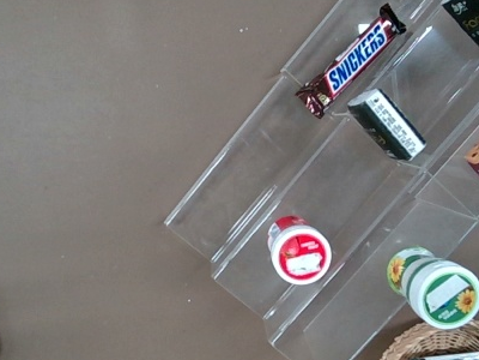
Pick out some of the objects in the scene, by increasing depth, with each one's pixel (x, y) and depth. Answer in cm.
- red white plastic jar: [299, 253]; 39.9 cm
- chocolate bar: [373, 109]; 41.6 cm
- chocolate bar: [326, 87]; 50.2 cm

